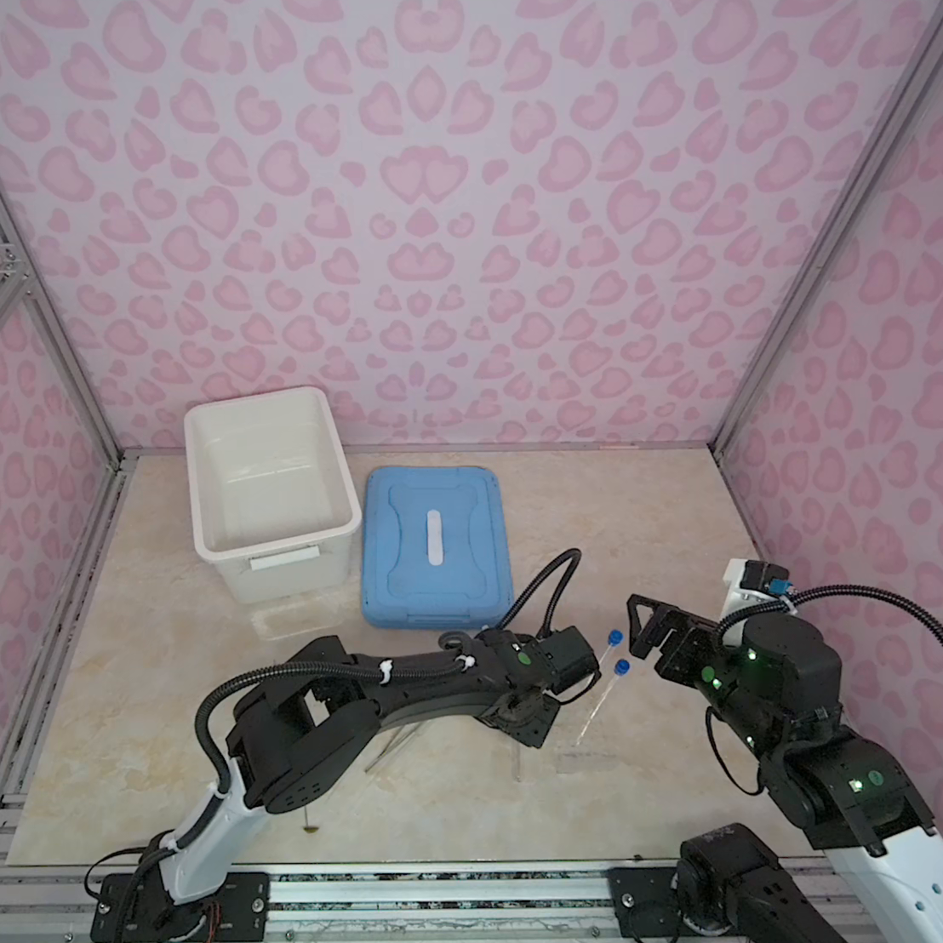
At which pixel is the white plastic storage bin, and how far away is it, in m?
(272, 500), 1.158 m
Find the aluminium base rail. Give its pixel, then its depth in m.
(547, 911), 0.760 m
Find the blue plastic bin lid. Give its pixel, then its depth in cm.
(433, 538), 107.9 cm
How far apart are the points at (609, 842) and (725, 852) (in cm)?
17.2
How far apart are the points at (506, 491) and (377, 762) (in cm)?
53.6
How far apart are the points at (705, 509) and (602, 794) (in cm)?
56.6
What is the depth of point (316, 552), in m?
0.880
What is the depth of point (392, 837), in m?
0.802
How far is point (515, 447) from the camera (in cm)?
125.0
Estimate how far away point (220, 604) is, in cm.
101.8
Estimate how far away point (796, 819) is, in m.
0.492
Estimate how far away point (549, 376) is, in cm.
114.7
